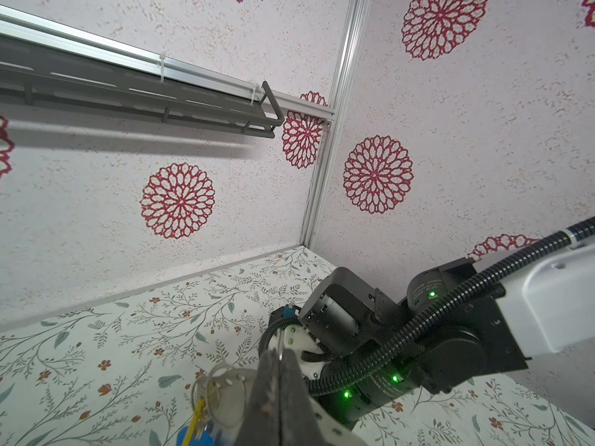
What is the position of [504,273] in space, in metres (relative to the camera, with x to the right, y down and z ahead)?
(0.148, 0.034, 0.193)

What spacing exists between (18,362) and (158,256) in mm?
270

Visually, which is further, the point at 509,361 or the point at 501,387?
the point at 501,387

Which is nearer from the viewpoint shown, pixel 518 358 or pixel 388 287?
pixel 518 358

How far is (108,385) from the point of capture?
331 millimetres

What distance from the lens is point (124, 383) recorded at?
33.9cm

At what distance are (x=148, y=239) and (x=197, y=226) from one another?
0.112 metres

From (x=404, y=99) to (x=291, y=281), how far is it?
53.1 cm

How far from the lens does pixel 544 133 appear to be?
51.6 centimetres

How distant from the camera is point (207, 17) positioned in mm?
458

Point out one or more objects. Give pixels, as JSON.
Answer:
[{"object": "keyring", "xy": [281, 348]}]

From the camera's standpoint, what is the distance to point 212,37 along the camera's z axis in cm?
47.7

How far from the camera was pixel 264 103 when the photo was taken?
1.877 ft

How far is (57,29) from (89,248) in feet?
1.088

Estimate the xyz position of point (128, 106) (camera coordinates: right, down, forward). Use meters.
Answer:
(-0.249, -0.160, 0.346)

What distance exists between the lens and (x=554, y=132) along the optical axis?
0.507 metres

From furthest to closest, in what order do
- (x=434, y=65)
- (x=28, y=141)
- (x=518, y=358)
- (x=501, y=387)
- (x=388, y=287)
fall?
1. (x=388, y=287)
2. (x=434, y=65)
3. (x=501, y=387)
4. (x=28, y=141)
5. (x=518, y=358)

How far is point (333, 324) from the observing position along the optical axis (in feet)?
0.782
